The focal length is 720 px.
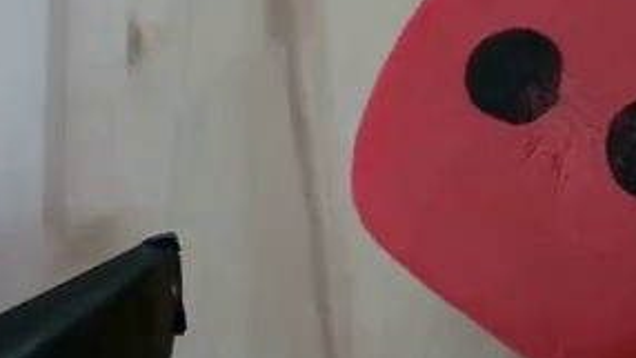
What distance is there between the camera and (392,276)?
0.21 meters

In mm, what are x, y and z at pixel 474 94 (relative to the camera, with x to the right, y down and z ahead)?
(28, -15, 125)

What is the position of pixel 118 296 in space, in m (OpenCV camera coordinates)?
(-0.023, 0.014, 0.088)

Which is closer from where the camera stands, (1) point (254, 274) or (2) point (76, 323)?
(2) point (76, 323)

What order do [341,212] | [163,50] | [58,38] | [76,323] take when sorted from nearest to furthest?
[76,323]
[341,212]
[163,50]
[58,38]

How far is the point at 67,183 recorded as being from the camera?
0.950 ft

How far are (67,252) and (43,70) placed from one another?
8.1cm

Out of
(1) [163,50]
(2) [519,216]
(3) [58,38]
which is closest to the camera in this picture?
(2) [519,216]

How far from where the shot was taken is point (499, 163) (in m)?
0.12

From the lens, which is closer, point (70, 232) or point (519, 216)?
point (519, 216)

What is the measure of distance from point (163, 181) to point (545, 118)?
175 millimetres

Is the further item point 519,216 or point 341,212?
point 341,212

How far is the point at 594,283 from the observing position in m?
0.11

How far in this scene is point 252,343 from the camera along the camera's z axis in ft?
0.77

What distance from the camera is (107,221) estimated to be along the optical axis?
275 mm

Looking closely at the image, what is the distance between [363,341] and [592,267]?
0.375ft

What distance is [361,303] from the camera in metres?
0.22

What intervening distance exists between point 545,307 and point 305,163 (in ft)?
0.43

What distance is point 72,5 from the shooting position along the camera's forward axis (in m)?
0.31

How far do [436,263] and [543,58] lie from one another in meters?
0.04

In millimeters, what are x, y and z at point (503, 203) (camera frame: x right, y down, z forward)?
(32, 4, 120)

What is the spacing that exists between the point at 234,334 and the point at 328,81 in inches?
3.46

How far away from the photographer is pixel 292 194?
23.8cm
